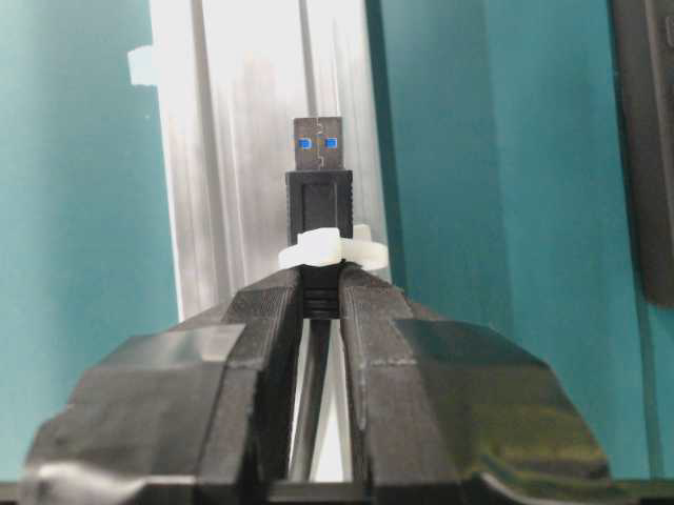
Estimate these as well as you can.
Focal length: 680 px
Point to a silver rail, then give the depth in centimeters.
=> (232, 159), 19.5 cm
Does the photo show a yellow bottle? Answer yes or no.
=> No.
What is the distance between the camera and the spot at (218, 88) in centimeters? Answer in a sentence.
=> Looking through the camera, the spot at (218, 88) is about 19.6 cm away.
